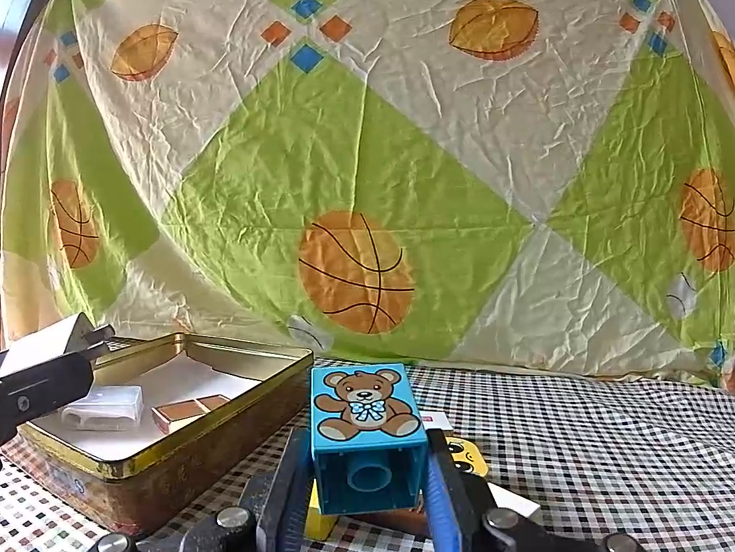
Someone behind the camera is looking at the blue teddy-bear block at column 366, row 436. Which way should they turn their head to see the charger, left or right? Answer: left
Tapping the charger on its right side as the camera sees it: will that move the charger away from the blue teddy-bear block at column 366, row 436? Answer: yes
